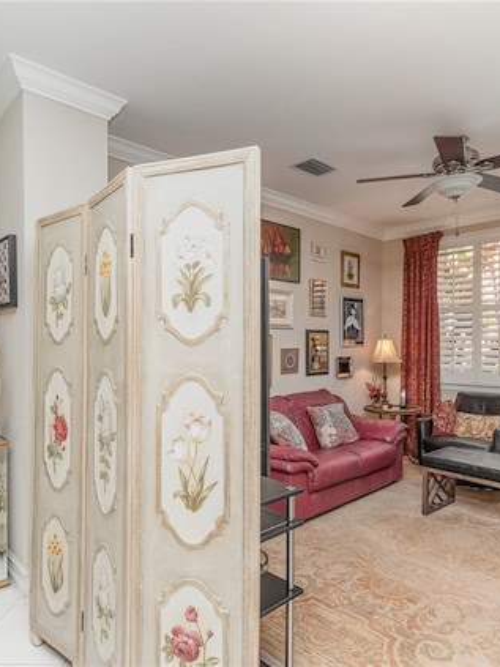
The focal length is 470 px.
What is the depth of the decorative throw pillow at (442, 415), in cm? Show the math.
Edge pixels: (444, 399), (444, 435)
Physical size ≈ 36.6 cm
Size in pixels = 435 − 399 = 36 px
Depth = focal length × physical size ÷ size in pixels = 470 × 36.6 ÷ 36 = 477.8 cm
